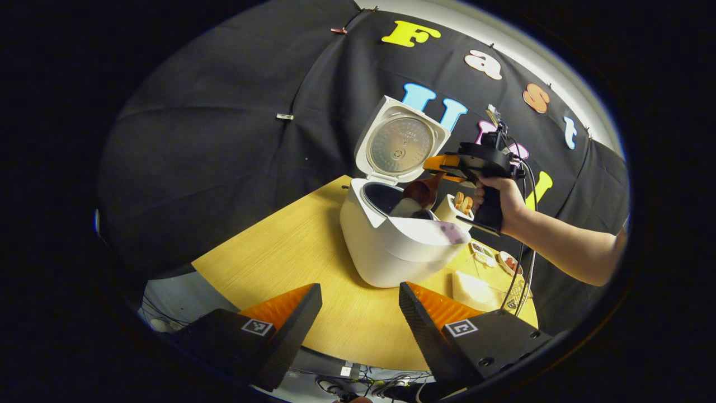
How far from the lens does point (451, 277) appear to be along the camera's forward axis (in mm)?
460

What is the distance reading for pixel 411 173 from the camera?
0.535 m

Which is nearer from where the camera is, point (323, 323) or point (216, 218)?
point (323, 323)

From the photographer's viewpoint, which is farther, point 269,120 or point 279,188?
point 279,188

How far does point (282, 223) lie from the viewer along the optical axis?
433 millimetres

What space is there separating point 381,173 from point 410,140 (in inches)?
5.45

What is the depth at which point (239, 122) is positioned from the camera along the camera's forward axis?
0.529 metres

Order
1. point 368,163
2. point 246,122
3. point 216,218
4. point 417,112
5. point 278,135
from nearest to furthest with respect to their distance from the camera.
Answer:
point 417,112 → point 368,163 → point 246,122 → point 216,218 → point 278,135

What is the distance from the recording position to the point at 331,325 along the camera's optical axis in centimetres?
24.2

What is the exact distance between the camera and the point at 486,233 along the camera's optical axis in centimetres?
81.6

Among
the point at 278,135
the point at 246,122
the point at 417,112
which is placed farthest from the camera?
the point at 278,135

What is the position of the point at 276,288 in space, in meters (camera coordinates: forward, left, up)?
(0.270, 0.150, -0.171)

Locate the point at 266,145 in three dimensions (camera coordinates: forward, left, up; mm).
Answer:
(733, 444, 331)

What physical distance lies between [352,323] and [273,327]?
0.253 m

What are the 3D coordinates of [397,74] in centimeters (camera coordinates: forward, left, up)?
(62.6, -18.6, 72.3)

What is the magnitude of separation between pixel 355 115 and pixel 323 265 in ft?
2.430

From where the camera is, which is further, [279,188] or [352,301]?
[279,188]

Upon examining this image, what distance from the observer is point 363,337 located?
0.235m

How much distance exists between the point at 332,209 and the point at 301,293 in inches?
18.44

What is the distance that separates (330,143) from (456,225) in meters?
0.723

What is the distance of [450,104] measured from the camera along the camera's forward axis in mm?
638

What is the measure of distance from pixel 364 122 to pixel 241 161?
23.73 inches

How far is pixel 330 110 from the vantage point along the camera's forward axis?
2.495 ft
